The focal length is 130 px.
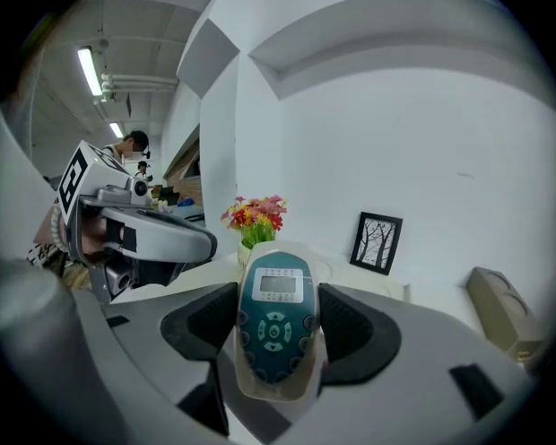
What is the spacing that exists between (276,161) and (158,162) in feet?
15.932

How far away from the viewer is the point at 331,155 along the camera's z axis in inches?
14.80

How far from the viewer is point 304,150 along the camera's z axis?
430mm

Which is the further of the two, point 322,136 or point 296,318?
point 322,136

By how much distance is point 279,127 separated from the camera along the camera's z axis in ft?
1.531

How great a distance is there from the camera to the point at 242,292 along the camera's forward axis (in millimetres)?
87

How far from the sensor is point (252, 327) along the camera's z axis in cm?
7.3

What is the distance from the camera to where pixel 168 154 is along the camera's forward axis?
6.375ft

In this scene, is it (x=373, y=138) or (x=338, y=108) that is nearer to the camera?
(x=373, y=138)

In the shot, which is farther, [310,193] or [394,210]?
[310,193]

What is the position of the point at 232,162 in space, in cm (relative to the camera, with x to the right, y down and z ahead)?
(-14.6, -19.1, 39.9)

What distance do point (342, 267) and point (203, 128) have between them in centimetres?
85.1

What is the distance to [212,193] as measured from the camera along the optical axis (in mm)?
564

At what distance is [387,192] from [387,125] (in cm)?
18.1

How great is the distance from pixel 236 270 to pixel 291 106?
594mm

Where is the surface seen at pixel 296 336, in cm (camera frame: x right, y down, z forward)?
(1.1, 7.0, 6.8)

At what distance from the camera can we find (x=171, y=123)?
5.045 ft

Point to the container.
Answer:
(504, 311)
